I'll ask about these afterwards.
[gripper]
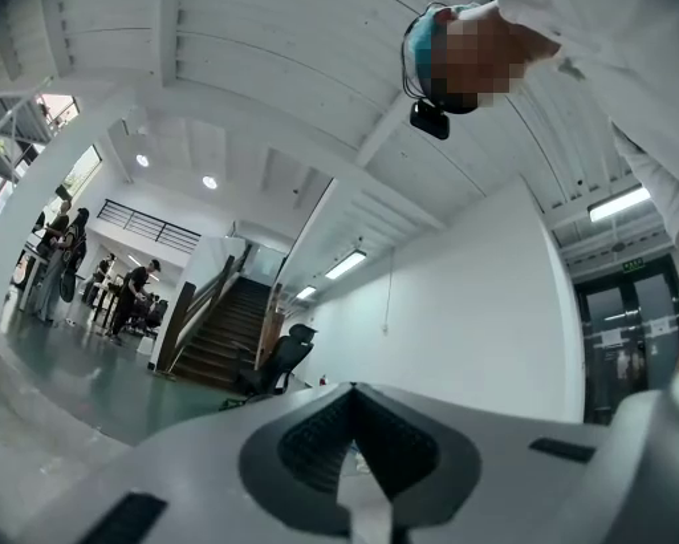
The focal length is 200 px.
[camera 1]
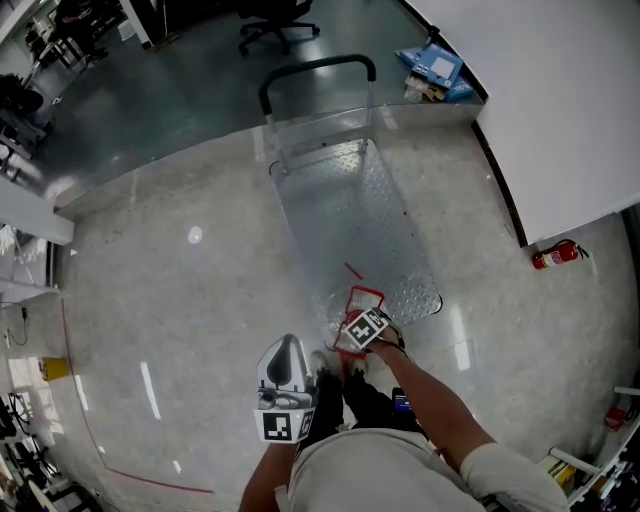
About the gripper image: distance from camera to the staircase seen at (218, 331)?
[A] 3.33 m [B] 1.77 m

A

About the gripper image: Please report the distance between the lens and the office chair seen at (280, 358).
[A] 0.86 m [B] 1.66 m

B

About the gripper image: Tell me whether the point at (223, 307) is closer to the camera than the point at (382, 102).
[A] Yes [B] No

B

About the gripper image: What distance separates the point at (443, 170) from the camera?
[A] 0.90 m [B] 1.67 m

B

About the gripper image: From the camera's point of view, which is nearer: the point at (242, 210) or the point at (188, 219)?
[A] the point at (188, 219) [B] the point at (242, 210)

A

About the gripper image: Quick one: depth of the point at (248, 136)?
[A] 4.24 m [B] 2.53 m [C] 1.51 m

C

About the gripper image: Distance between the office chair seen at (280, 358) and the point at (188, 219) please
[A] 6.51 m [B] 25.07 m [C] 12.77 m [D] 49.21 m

A

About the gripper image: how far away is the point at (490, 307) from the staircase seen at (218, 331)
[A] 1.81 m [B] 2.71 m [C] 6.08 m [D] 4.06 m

D

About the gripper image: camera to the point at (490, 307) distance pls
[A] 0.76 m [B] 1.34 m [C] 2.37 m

B

